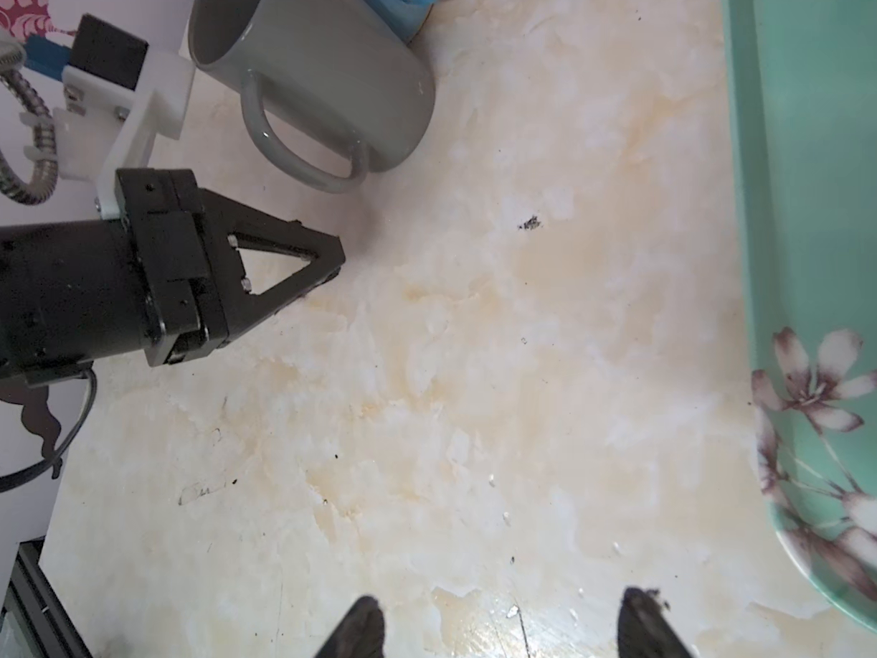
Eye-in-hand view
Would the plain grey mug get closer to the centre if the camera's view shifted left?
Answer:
Yes
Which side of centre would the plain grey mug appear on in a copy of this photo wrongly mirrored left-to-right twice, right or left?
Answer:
Left
